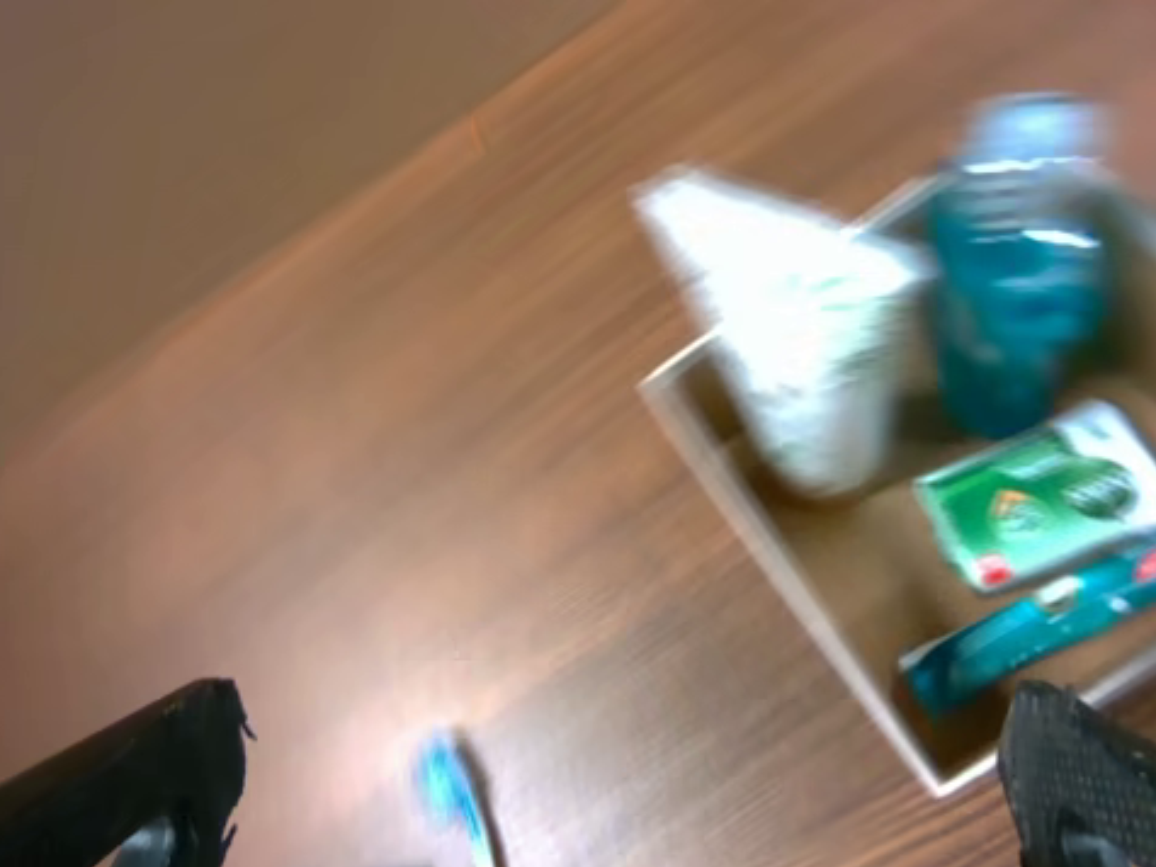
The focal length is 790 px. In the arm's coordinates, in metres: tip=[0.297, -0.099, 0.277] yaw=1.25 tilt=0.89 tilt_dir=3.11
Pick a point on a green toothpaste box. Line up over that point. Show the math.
Green toothpaste box: pixel (1050, 496)
Spot straight below the gripper: (837, 745)
Offset right in the image ≈ 0.097 m
Offset up in the image ≈ 0.097 m
Image right, in the arm's axes = (cos(yaw), sin(yaw)) = (cos(1.25), sin(1.25)) = (0.315, 0.949)
Image up, in the arm's axes = (-sin(yaw), cos(yaw)) = (-0.949, 0.315)
Move = offset right × image right + offset up × image up = 0.097 × (0.315, 0.949) + 0.097 × (-0.949, 0.315) = (-0.061, 0.123) m
Target = tip + move = (0.297, -0.099) + (-0.061, 0.123) = (0.236, 0.024) m
Length of the move = √((-0.061)² + 0.123²) = 0.137 m
Lined up before the move (within 0.02 m)? 0.137 ≥ 0.02, so no
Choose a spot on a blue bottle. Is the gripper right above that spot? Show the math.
Blue bottle: pixel (1011, 234)
Spot straight below the gripper: (837, 745)
Offset right in the image ≈ 0.080 m
Offset up in the image ≈ 0.151 m
Image right, in the arm's axes = (cos(yaw), sin(yaw)) = (cos(1.25), sin(1.25)) = (0.315, 0.949)
Image up, in the arm's axes = (-sin(yaw), cos(yaw)) = (-0.949, 0.315)
Move = offset right × image right + offset up × image up = 0.080 × (0.315, 0.949) + 0.151 × (-0.949, 0.315) = (-0.118, 0.123) m
Target = tip + move = (0.297, -0.099) + (-0.118, 0.123) = (0.179, 0.024) m
Length of the move = √((-0.118)² + 0.123²) = 0.170 m
Lined up (within 0.02 m)? 0.170 ≥ 0.02, so no
